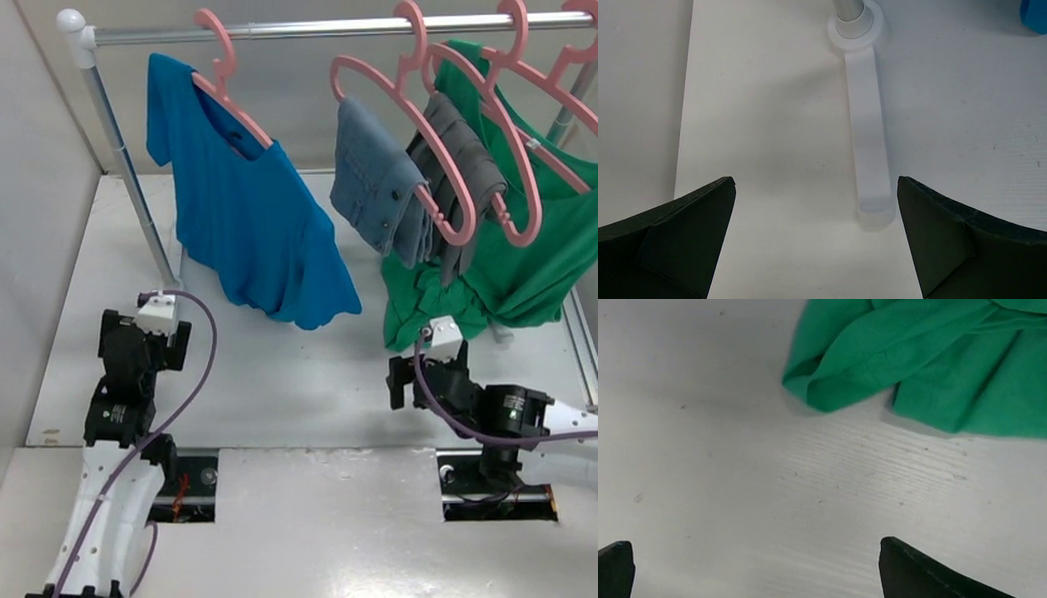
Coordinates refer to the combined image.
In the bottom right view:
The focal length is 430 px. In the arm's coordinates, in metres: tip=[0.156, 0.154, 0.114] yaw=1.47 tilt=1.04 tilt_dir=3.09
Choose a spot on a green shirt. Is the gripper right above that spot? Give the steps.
Green shirt: at (963, 329)
Spot straight below the gripper: (777, 554)
Offset right in the image ~ 0.106 m
Offset up in the image ~ 0.121 m
Image right, in the arm's axes = (cos(yaw), sin(yaw)) = (cos(1.47), sin(1.47)) = (0.101, 0.995)
Image up, in the arm's axes = (-sin(yaw), cos(yaw)) = (-0.995, 0.101)
Move = offset right * image right + offset up * image up = 0.106 * (0.101, 0.995) + 0.121 * (-0.995, 0.101) = (-0.110, 0.118) m
Goal = tip + move = (0.156, 0.154) + (-0.110, 0.118) = (0.046, 0.272) m
Length of the move = sqrt((-0.110)**2 + 0.118**2) = 0.161 m
Lined up (within 0.02 m)? 0.161 >= 0.02, so no
